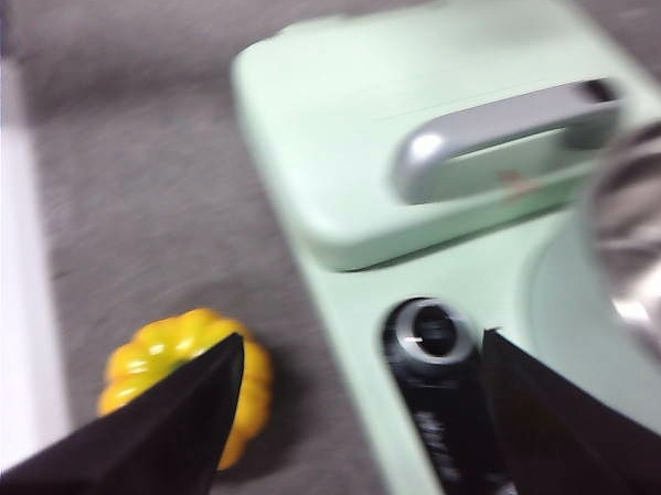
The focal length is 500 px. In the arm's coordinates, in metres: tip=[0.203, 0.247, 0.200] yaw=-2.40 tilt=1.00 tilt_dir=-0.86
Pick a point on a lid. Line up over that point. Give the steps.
Lid: at (339, 95)
Where the gripper would land: (344, 480)
Error right in the picture ≈ -0.010 m
Error up in the picture ≈ 0.190 m
Picture right, in the arm's axes = (cos(yaw), sin(yaw)) = (cos(-2.40), sin(-2.40)) = (-0.737, -0.675)
Picture up, in the arm's axes = (-sin(yaw), cos(yaw)) = (0.675, -0.737)
Move = error right · picture right + error up · picture up = -0.010 · (-0.737, -0.675) + 0.190 · (0.675, -0.737) = (0.136, -0.133) m
New position = tip + move = (0.203, 0.247) + (0.136, -0.133) = (0.339, 0.114) m
Length of the move = √(0.136² + (-0.133)²) = 0.190 m
Already lined up (within 0.02 m)? 0.190 ≥ 0.02, so no
